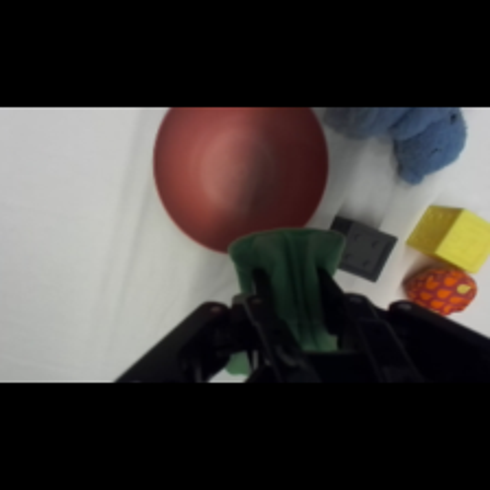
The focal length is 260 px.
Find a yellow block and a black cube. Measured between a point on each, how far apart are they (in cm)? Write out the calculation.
Yellow block: at (451, 235), depth ≈ 28.9 cm
Black cube: at (362, 250), depth ≈ 29.6 cm
Gap across the image ≈ 9.6 cm
Depth gap = 29.6 - 28.9 = 0.7 cm
Total distance = √(gap across the image² + depth gap²) = √(9.6² + 0.7²) = 9.6 cm
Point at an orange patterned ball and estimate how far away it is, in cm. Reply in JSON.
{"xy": [438, 287], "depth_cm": 30.6}
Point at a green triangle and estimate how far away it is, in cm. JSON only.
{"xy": [289, 274], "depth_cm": 14.4}
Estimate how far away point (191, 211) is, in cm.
30.2
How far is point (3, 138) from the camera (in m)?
0.308
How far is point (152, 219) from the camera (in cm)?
33.2
